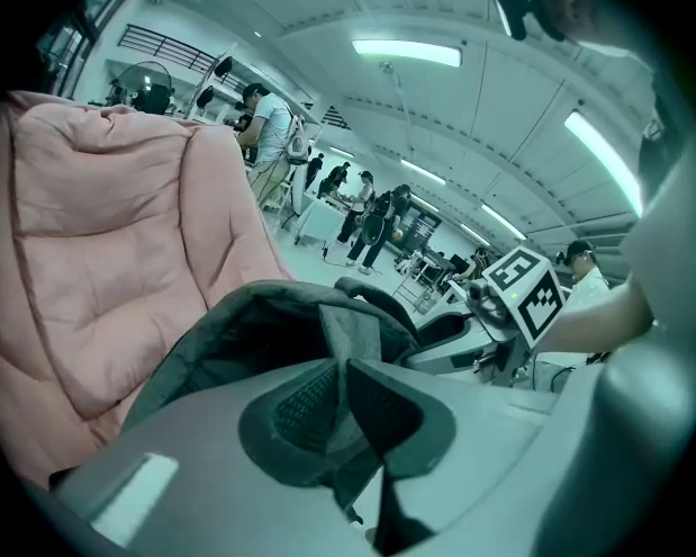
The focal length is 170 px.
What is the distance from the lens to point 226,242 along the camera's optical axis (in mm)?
336

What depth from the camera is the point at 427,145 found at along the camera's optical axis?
288.8 centimetres

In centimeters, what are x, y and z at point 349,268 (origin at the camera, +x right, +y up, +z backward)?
(1.8, 16.4, -271.3)

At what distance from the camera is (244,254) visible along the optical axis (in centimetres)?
34.7

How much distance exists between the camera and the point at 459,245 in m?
4.662

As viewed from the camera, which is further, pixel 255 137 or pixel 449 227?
pixel 449 227

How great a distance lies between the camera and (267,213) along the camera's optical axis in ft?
9.050

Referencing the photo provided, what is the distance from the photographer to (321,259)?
239.9 centimetres

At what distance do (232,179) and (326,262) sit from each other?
209.0 centimetres

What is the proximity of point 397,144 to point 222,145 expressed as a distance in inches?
184.74

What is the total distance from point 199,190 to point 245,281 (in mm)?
241

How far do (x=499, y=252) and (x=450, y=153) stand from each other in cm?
352.6

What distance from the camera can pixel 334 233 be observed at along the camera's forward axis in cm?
254.3

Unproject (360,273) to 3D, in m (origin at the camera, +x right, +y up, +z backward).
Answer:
(0.205, 0.075, -2.785)

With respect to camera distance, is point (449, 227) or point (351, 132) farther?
point (449, 227)

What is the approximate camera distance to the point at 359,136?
3.905m

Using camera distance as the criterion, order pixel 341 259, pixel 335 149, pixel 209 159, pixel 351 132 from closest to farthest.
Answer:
pixel 209 159 < pixel 341 259 < pixel 351 132 < pixel 335 149
